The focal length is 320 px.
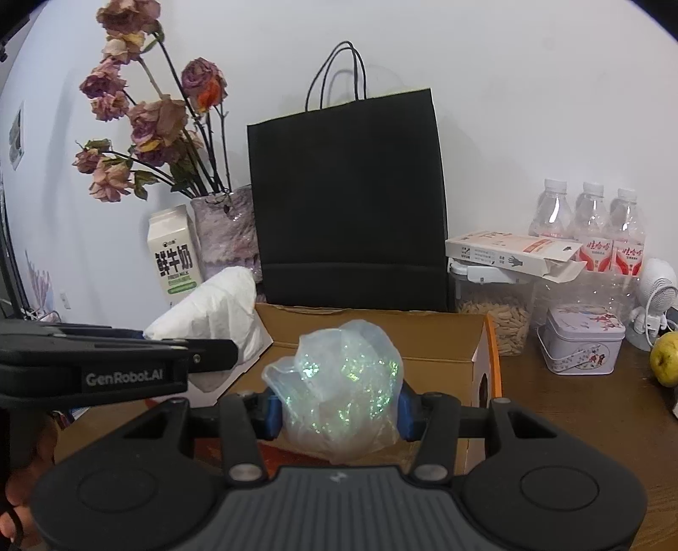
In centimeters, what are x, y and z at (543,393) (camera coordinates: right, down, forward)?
(22.8, 9.7, 29.0)

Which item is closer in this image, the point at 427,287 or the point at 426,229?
the point at 426,229

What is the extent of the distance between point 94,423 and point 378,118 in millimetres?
531

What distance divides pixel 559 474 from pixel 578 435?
0.276m

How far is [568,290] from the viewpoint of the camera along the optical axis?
34.3cm

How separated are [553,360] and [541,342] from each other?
4.6 cm

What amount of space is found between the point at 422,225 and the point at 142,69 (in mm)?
741

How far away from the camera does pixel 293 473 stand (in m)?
0.056

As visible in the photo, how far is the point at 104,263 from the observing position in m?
0.794

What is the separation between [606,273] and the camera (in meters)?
0.312

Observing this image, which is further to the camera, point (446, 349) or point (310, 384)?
point (446, 349)

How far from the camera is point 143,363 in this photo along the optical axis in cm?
9.6

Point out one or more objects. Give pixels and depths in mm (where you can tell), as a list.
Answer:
- milk carton (174, 254): 435 mm
- vase (227, 237): 422 mm
- clear iridescent plastic bag (339, 390)
- table (593, 407): 248 mm
- grain jar (496, 314): 347 mm
- open cardboard box (428, 343): 375 mm

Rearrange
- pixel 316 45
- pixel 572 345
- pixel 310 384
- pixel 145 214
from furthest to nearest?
pixel 145 214 → pixel 316 45 → pixel 572 345 → pixel 310 384

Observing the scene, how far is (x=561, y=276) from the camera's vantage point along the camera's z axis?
0.263 meters

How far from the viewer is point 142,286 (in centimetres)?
75.1

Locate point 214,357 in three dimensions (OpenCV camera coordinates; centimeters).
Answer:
(-6.8, 2.8, 16.2)

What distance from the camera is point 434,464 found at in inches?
2.33
